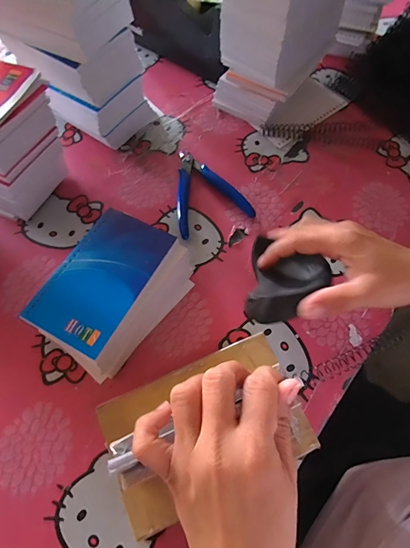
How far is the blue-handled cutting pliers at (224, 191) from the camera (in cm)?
40.1
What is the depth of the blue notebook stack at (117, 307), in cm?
32.2
